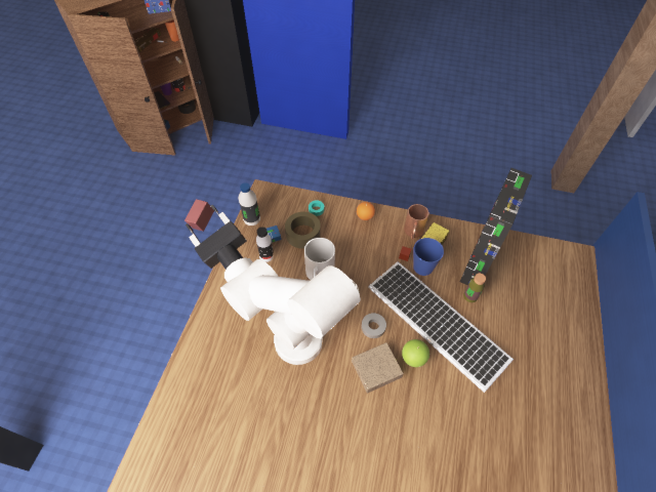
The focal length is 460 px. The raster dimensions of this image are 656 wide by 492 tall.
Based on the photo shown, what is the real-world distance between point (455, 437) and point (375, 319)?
367 millimetres

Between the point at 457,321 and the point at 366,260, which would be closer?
the point at 457,321

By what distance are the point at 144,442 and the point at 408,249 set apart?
0.897 m

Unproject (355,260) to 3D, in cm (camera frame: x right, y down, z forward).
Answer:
(8.7, 4.7, 144.9)

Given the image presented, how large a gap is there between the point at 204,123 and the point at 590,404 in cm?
235.6

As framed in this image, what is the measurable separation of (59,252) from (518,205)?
7.270 ft

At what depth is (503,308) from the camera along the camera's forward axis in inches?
53.26

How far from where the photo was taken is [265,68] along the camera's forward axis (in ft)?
8.492

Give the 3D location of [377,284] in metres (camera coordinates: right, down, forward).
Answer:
(0.151, 0.116, 1.381)

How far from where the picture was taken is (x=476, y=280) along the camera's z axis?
4.214 feet

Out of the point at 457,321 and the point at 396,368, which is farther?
the point at 457,321

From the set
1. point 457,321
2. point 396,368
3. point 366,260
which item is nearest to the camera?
point 396,368

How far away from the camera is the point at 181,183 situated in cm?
264.8

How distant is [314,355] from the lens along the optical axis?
48.88 inches

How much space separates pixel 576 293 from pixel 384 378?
666mm

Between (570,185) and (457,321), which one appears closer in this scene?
(457,321)

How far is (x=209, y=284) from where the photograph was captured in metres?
1.402

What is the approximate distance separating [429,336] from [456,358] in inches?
3.60

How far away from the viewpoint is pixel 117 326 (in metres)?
2.146

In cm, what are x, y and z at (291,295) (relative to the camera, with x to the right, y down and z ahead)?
(-7.4, 10.3, 95.6)

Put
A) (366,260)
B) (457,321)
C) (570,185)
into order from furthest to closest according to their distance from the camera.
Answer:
(570,185) → (366,260) → (457,321)

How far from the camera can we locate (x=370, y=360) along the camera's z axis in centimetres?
123.0

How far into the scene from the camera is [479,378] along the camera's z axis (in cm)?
121.4
